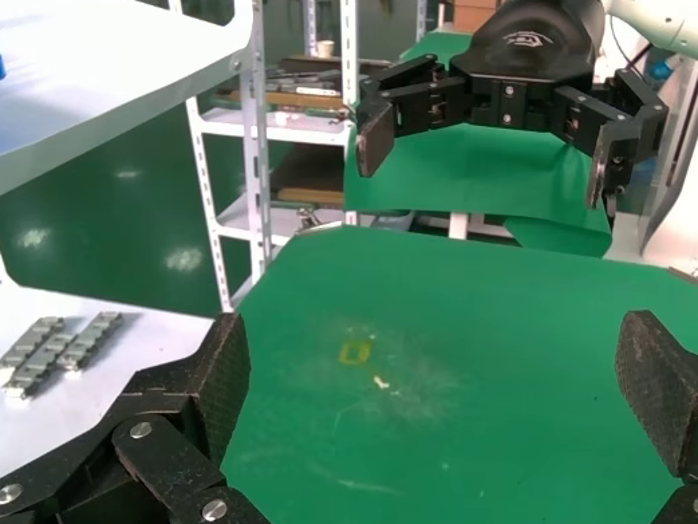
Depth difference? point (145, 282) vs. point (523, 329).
168.5 cm.
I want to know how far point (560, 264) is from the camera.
81.1 cm.
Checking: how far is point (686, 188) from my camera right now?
184.7 cm.
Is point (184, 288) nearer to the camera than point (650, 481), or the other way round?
Point (650, 481).
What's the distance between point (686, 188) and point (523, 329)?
151.2 cm.
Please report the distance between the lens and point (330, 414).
55.4 cm.
